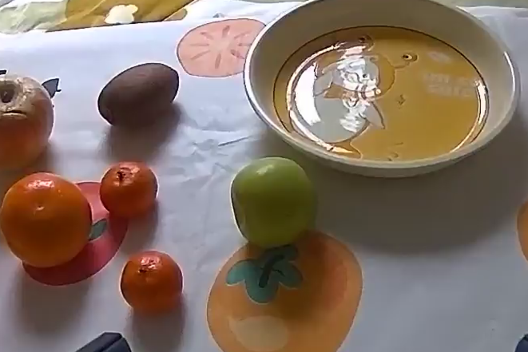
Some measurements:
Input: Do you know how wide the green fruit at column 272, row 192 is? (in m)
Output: 0.050 m
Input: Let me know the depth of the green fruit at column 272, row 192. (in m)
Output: 0.350 m
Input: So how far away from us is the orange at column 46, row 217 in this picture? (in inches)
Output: 13.5 in
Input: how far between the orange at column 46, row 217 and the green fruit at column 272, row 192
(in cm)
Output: 14.2 cm
